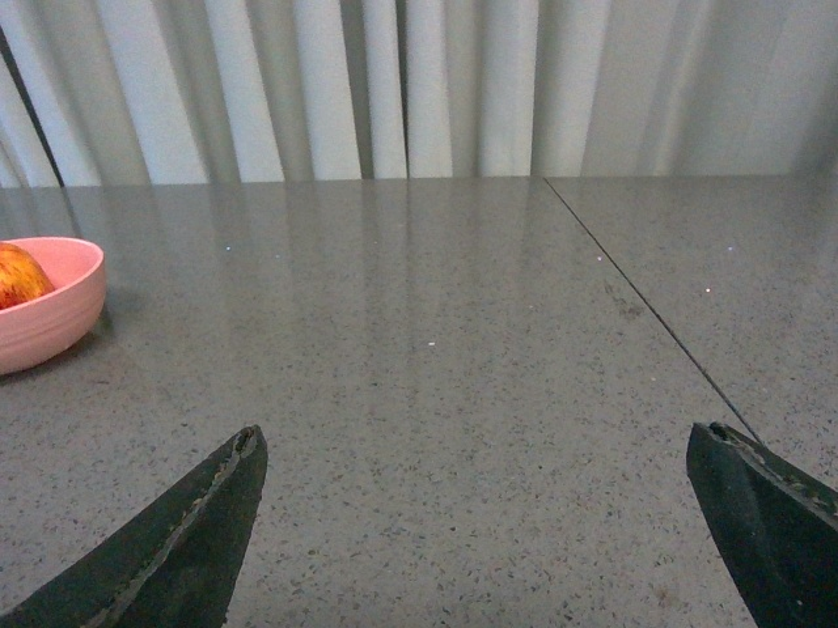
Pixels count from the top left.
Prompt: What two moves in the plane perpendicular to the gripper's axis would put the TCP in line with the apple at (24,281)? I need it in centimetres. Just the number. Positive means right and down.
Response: (-26.5, 7.6)

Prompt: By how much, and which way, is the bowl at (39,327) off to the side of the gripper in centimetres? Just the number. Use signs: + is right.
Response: -22.8

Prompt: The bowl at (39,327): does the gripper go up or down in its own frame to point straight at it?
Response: down

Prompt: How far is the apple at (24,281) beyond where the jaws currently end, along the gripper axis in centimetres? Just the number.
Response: 22.5

